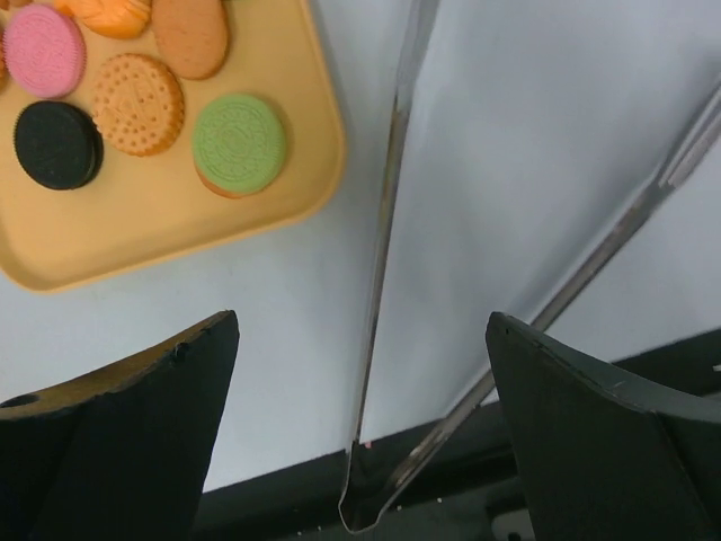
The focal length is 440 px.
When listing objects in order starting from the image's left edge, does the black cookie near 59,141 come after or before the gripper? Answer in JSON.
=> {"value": "before"}
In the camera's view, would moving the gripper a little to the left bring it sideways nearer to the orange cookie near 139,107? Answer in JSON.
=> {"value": "yes"}
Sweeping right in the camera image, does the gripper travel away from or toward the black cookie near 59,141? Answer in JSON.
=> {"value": "away from"}
